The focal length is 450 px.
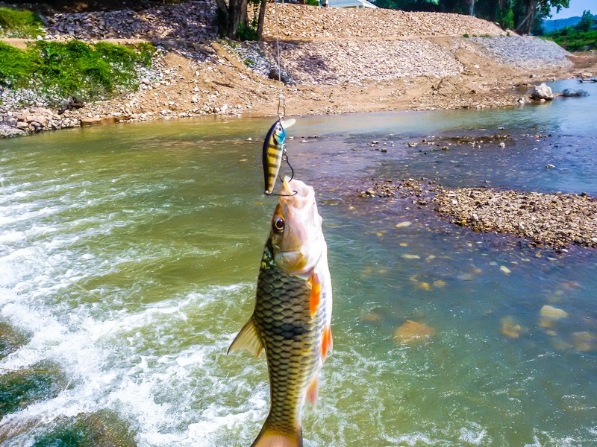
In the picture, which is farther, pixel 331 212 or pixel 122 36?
pixel 122 36

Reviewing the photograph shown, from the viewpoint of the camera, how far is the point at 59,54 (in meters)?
29.2

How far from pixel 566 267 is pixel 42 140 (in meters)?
22.2

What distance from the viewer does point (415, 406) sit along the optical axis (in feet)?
15.0

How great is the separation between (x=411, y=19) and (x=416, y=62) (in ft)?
45.6

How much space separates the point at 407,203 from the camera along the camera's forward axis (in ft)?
34.0

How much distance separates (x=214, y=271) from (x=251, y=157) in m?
9.10

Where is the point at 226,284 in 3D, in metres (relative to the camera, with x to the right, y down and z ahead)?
(-1.14, 0.97, 7.15)

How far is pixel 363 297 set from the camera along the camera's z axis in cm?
656

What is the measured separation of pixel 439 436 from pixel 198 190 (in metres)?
9.72

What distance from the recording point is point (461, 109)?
27.0 m

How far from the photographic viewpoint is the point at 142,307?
21.8 feet

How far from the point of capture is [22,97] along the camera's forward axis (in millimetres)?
26453

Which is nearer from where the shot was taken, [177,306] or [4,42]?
[177,306]

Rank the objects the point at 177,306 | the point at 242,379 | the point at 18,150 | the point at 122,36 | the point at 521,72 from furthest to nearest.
the point at 521,72, the point at 122,36, the point at 18,150, the point at 177,306, the point at 242,379

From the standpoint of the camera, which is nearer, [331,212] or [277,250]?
[277,250]

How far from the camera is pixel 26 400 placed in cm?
483

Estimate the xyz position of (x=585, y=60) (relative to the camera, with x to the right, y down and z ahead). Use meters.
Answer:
(35.40, -20.11, 55.72)

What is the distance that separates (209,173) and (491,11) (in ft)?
257

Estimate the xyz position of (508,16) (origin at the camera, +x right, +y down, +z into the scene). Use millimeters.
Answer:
(33080, -32610, 71125)

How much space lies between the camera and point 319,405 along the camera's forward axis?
15.2 feet

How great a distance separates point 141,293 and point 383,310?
3700 mm

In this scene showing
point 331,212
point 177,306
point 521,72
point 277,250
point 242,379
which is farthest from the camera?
point 521,72
